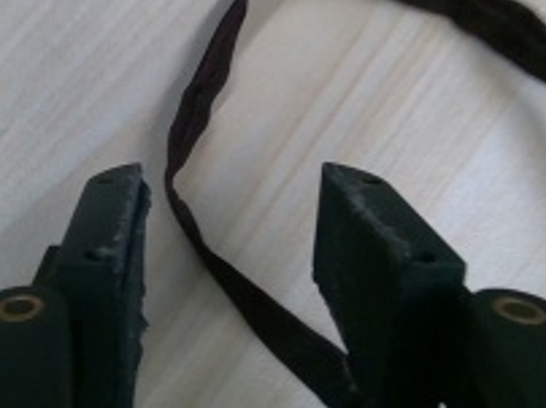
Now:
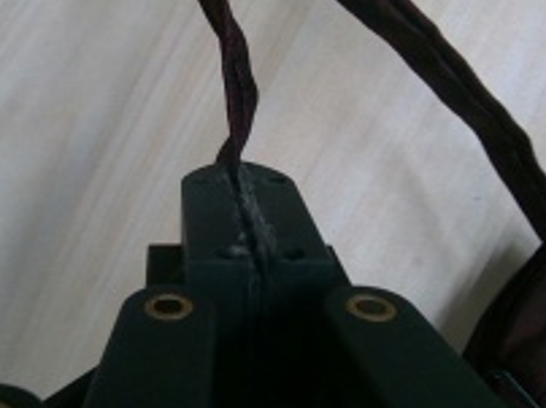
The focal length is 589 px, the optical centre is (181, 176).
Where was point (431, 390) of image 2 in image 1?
on the gripper
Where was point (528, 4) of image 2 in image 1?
out of view
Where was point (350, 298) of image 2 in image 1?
on the gripper
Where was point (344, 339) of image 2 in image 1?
on the gripper
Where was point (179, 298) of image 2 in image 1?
on the gripper
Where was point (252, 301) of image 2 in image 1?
on the gripper
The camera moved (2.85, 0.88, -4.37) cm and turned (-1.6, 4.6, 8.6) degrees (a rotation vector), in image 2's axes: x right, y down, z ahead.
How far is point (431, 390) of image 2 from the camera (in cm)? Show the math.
Match in image 1: it moves with the camera, so can't triangulate
Depth ≈ 5.9 cm
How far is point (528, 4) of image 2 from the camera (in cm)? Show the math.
Match in image 1: out of view, so can't triangulate
Depth ≈ 19.9 cm
